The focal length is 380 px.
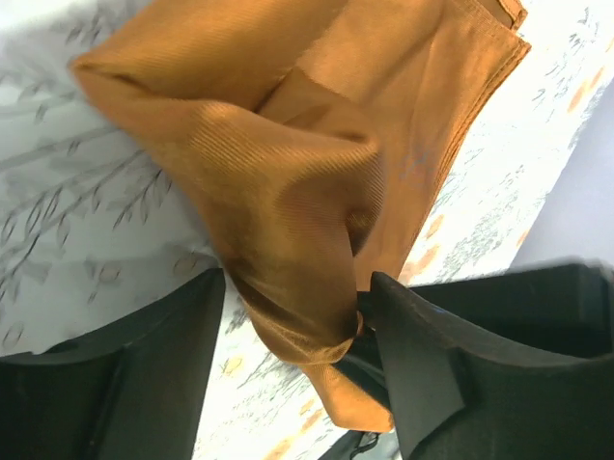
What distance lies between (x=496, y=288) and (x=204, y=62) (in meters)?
0.129

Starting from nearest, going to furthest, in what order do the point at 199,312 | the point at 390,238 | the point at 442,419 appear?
the point at 442,419 < the point at 199,312 < the point at 390,238

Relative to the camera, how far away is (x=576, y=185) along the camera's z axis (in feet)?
1.749

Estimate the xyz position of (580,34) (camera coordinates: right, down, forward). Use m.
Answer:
(0.211, -0.151, 0.296)

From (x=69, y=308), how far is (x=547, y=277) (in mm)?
161

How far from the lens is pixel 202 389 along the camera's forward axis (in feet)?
0.404

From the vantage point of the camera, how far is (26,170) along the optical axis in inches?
3.43

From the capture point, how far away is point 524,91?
277mm

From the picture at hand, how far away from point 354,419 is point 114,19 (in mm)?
222

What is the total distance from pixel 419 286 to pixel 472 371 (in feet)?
0.346

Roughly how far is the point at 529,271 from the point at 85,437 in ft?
0.478

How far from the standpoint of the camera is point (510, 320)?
0.137m

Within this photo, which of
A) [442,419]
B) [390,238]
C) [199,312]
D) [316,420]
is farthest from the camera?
[316,420]

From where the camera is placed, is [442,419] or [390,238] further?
[390,238]

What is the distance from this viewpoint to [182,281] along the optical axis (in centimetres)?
14.0

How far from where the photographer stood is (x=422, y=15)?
15.6cm

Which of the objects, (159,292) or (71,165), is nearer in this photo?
(71,165)

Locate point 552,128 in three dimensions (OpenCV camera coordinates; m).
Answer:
(0.245, -0.101, 0.379)

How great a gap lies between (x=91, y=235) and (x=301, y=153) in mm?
65

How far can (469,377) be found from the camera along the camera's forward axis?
0.065 m

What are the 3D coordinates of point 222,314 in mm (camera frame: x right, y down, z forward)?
(-37, 38, 166)

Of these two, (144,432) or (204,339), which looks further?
(204,339)

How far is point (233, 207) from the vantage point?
0.347 feet
